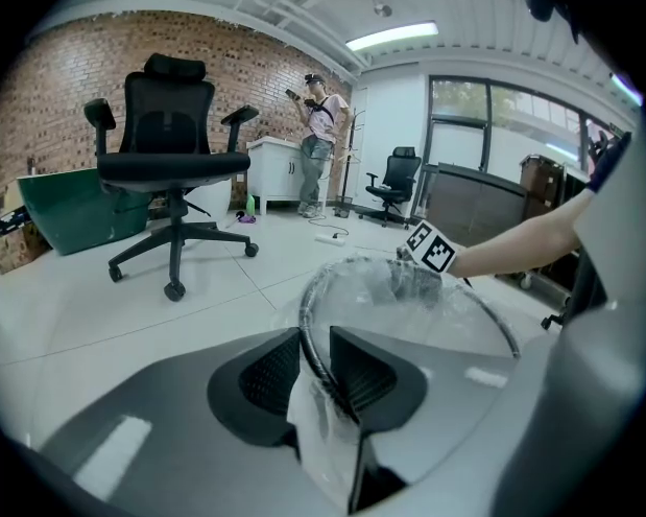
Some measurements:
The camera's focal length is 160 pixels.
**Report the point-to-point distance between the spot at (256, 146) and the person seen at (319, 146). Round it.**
69 centimetres

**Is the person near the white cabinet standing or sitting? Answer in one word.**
Standing

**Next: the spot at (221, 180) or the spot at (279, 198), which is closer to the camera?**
the spot at (221, 180)

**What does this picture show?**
A gripper holds the rim of a round container lined with clear plastic in a room with office chairs, a brick wall and a white tiled floor.

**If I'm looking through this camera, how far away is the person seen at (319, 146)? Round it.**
136 centimetres

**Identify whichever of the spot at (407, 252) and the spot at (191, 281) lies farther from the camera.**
the spot at (191, 281)

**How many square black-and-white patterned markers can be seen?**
There is one square black-and-white patterned marker.

